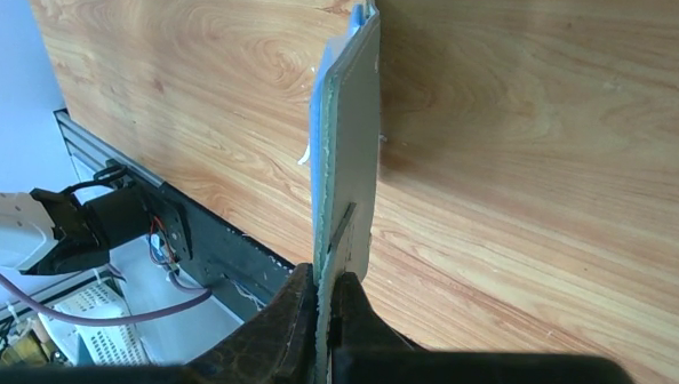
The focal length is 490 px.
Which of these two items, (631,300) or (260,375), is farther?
(631,300)

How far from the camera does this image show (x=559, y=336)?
229 millimetres

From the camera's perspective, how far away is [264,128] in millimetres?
352

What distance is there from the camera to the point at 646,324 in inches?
7.68

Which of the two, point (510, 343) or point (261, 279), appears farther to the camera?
point (261, 279)

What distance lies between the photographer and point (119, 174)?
61.4 centimetres

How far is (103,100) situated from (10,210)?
0.619 feet

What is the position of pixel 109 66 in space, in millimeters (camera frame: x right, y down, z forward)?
(-246, -133, 532)

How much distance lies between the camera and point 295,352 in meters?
0.09

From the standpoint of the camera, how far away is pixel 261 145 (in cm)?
36.5

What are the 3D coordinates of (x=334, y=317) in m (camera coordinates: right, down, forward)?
(-0.001, 0.027, 0.105)

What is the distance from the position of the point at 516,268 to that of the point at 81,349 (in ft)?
3.25

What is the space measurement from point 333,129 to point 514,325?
190 millimetres

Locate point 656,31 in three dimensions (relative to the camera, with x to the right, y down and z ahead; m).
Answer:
(0.102, -0.052, 0.158)

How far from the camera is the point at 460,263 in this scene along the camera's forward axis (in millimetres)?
260

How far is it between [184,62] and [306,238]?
17.6 cm

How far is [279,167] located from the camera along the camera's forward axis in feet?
1.18

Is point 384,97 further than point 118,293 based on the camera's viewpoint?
No

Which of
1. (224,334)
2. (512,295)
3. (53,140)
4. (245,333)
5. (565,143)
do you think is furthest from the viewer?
(53,140)

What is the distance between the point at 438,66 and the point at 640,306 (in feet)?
0.44

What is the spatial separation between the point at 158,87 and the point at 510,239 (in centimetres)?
35.8

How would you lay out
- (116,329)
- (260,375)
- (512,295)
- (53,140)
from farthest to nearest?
1. (116,329)
2. (53,140)
3. (512,295)
4. (260,375)

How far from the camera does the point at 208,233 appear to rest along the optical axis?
50.6 centimetres
